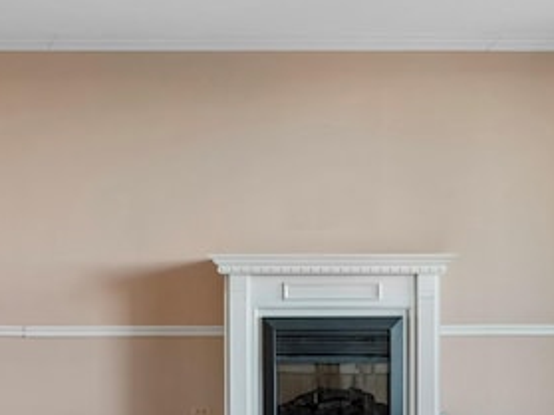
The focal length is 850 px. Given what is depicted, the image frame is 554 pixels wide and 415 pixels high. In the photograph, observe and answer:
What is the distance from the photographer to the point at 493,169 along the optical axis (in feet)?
18.3

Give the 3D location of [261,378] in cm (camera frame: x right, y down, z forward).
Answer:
(-9, 102, 499)

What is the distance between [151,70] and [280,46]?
872 mm

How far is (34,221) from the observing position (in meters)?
5.72

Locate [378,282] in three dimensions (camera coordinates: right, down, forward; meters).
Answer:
(0.61, 0.45, 5.00)

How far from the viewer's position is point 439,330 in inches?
210

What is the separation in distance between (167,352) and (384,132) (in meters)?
2.04

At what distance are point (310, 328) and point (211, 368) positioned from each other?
3.05 feet

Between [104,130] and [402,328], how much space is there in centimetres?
238

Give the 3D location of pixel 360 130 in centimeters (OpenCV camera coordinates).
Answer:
(56, -51, 566)

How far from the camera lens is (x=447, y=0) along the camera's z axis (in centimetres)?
485

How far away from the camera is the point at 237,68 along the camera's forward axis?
226 inches

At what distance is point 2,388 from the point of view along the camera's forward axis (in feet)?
18.5

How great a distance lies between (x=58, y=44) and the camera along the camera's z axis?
18.9 feet

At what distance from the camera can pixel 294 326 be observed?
16.4ft

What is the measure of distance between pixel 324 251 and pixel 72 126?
6.10ft

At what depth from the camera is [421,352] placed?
16.1 feet

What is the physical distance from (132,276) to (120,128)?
0.99m
